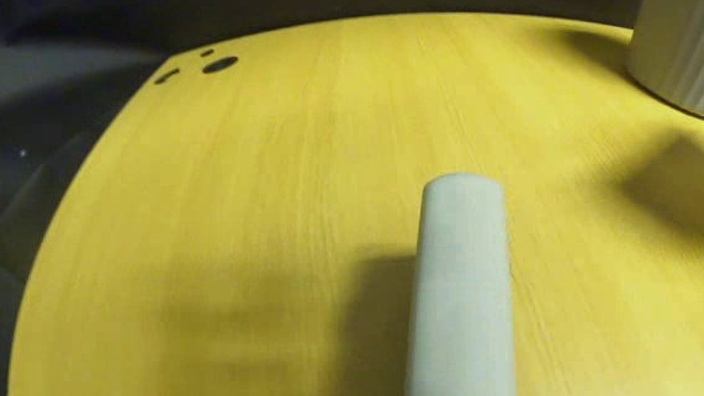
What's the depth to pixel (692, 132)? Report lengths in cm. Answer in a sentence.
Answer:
Measured from the camera, pixel (692, 132) is 28.1 centimetres away.
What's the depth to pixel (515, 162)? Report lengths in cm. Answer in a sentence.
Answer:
Measured from the camera, pixel (515, 162) is 26.6 centimetres away.
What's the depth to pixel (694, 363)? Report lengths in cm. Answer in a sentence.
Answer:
Measured from the camera, pixel (694, 363) is 13.3 centimetres away.
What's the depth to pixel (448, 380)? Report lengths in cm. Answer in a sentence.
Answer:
Measured from the camera, pixel (448, 380) is 10.0 centimetres away.
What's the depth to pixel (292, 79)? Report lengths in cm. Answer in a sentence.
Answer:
Measured from the camera, pixel (292, 79) is 41.8 centimetres away.
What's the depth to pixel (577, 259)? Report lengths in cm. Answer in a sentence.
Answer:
Measured from the camera, pixel (577, 259) is 19.8 centimetres away.
